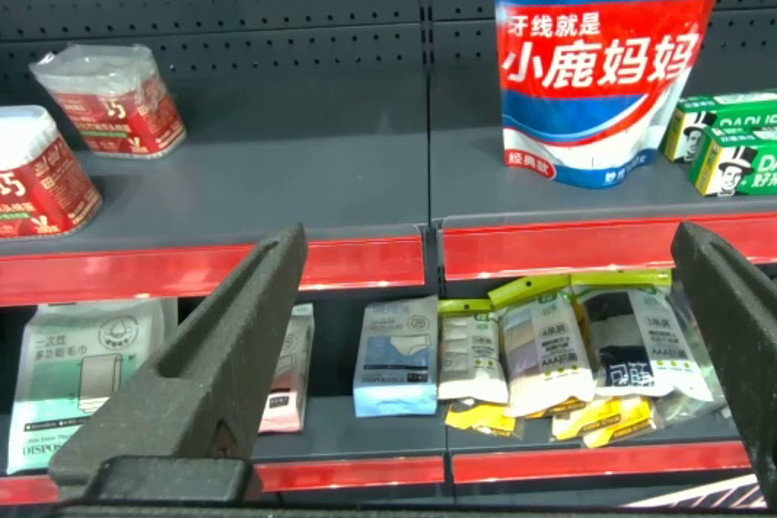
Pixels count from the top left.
- Is the wipes pack's center x pixel coordinate greater than the blue-red pouch's?
- No
- In a Ken Burns effect going from the blue-red pouch to the wipes pack, does the view drift left or right?
- Left
